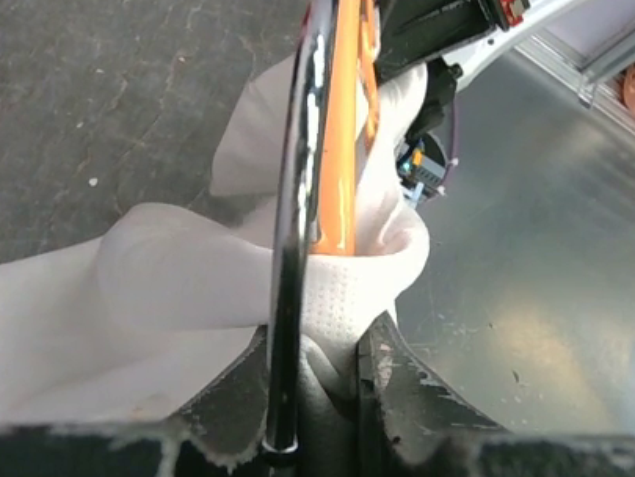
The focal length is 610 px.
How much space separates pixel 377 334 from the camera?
0.11 metres

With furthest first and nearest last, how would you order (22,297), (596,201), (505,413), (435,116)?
(596,201)
(505,413)
(435,116)
(22,297)

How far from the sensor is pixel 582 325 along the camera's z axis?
686mm

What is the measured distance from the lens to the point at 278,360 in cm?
9.6

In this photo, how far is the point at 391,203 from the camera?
6.15 inches

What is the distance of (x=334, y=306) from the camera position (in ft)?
0.38

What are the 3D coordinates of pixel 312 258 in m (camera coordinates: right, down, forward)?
(-0.001, 0.004, 0.119)

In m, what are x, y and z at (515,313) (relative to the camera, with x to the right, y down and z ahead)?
(0.214, 0.081, 0.656)

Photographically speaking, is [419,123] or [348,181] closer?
[348,181]

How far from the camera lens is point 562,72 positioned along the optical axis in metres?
0.82

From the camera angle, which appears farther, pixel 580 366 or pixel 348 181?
pixel 580 366

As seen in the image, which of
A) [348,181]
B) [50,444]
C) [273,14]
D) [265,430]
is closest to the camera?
[50,444]

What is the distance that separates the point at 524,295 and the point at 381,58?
407 mm

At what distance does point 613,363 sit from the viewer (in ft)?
2.25

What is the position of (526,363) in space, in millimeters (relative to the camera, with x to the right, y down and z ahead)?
(220, 131, 639)

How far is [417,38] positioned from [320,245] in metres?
0.25

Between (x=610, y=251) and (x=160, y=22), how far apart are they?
58.3cm

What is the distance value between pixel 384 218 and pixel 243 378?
6.9cm

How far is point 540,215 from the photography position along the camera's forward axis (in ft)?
2.35

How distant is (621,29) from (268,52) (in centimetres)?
48.2

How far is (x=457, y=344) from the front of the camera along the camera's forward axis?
24.19 inches

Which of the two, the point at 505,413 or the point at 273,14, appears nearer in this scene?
the point at 505,413

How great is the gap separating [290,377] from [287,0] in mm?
653
